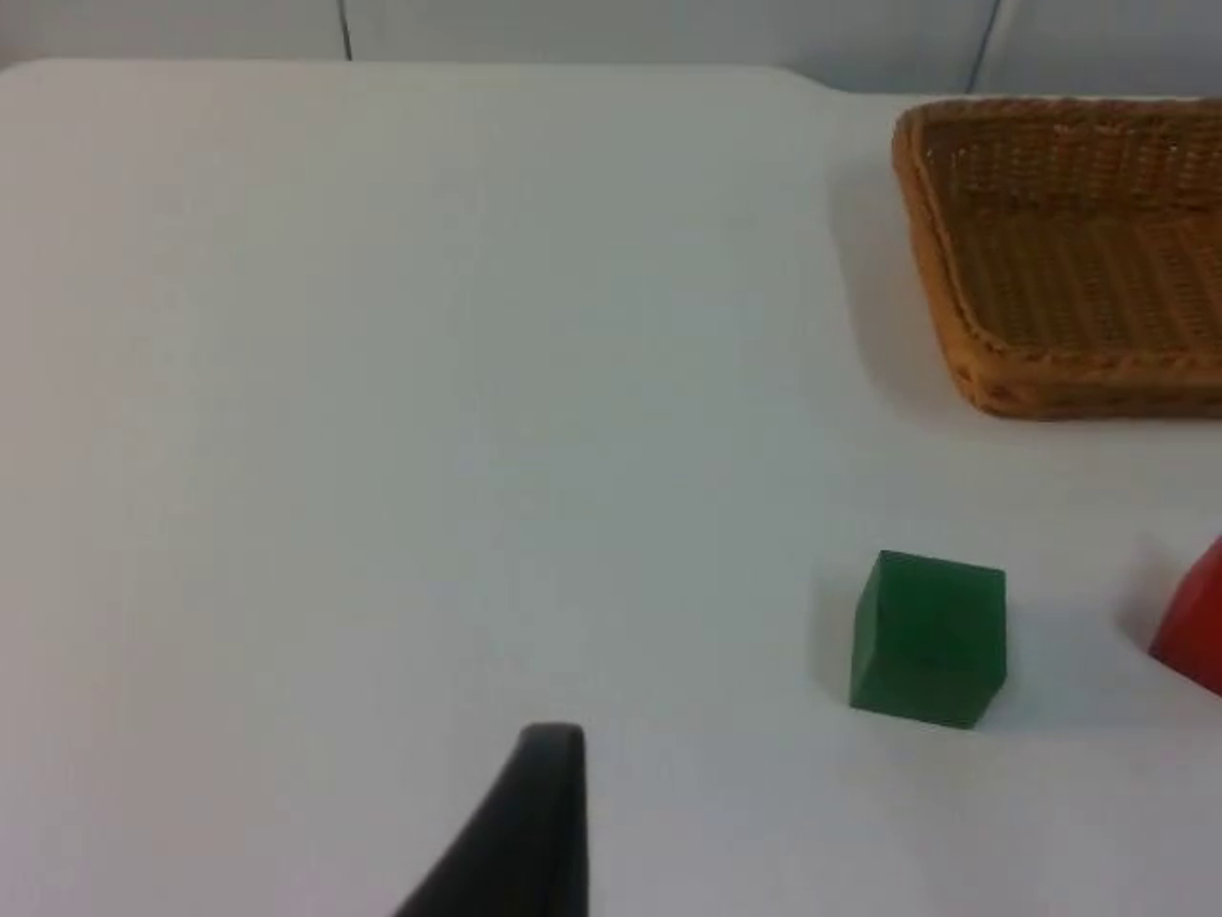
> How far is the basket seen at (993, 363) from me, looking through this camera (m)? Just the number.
0.515
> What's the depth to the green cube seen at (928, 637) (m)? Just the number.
0.448
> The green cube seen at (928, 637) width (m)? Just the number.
0.061
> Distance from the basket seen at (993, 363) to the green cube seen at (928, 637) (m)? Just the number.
0.137
